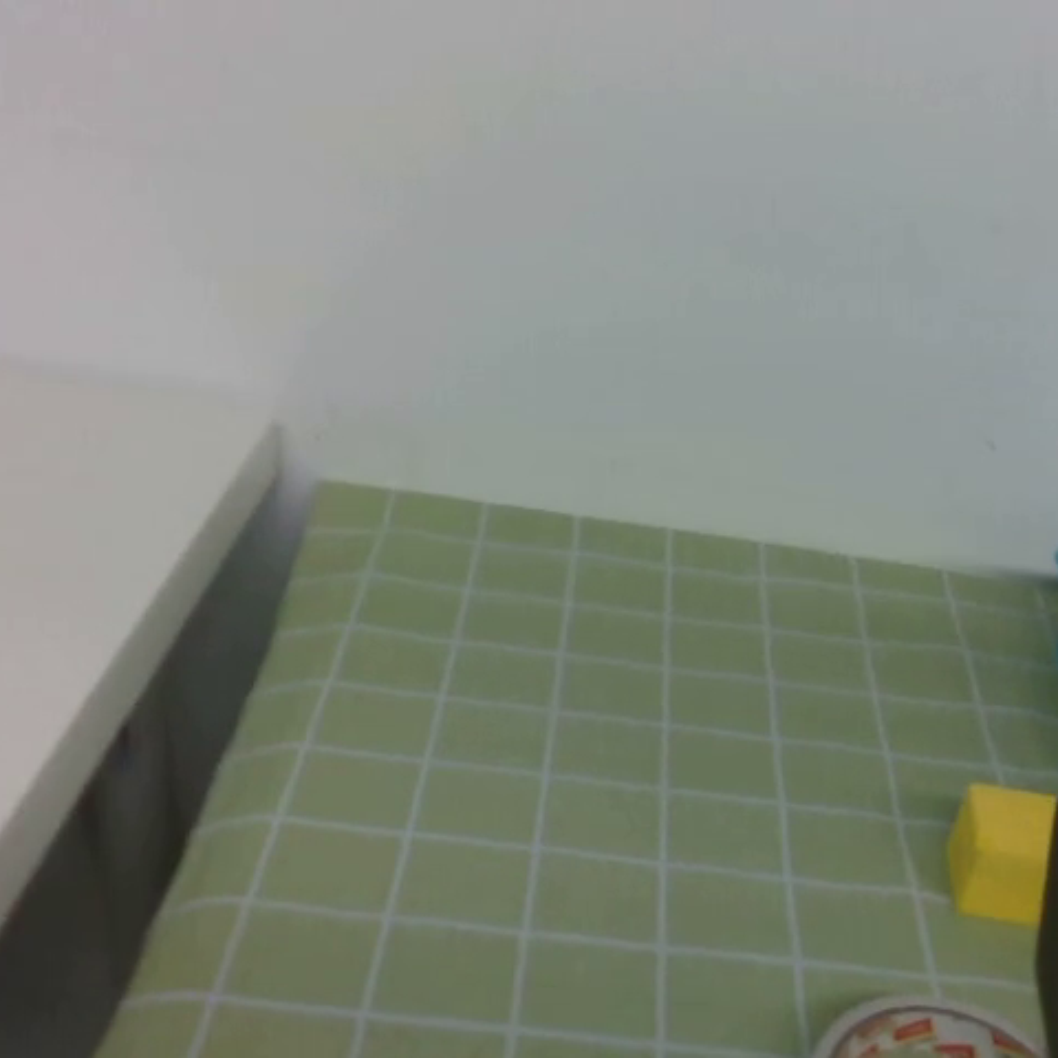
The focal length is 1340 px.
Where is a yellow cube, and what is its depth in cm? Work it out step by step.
Location: (1001, 836)
Opposite edges: (989, 914), (1007, 790)
Apparent size = √((1007 - 989)² + (914 - 790)²) = 125 px
Physical size ≈ 4.8 cm
Depth = focal length × physical size / apparent size = 1340 × 4.8 / 125 = 51.5 cm
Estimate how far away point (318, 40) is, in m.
0.619
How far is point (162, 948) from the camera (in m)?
0.467
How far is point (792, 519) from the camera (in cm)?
73.2
